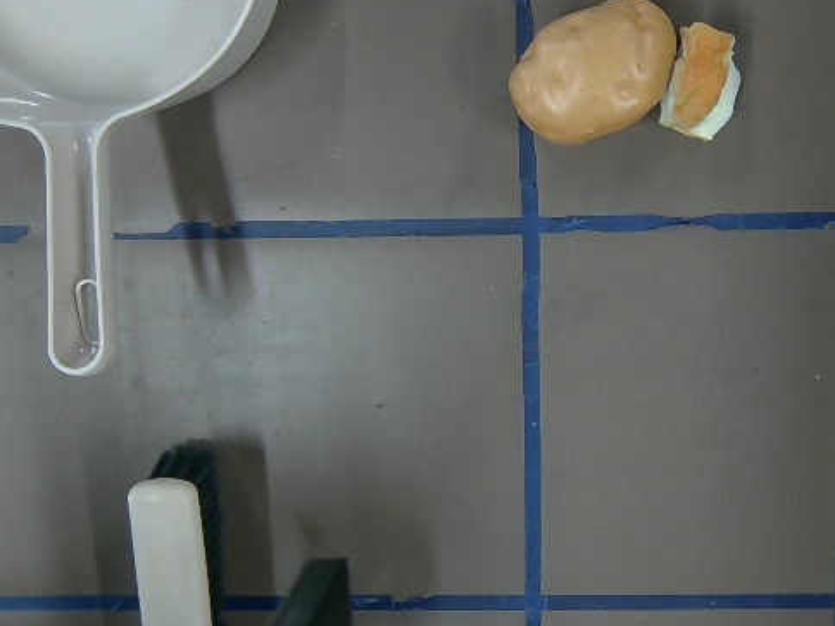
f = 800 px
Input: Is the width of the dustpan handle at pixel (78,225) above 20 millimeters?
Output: Yep.
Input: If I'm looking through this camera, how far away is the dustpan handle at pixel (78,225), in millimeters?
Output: 404 millimeters.
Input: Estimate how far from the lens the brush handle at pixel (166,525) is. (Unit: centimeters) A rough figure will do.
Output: 45 centimeters.
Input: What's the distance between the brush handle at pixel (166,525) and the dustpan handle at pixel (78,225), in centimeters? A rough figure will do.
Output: 17 centimeters.
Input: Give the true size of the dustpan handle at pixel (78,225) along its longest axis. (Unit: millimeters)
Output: 128 millimeters.
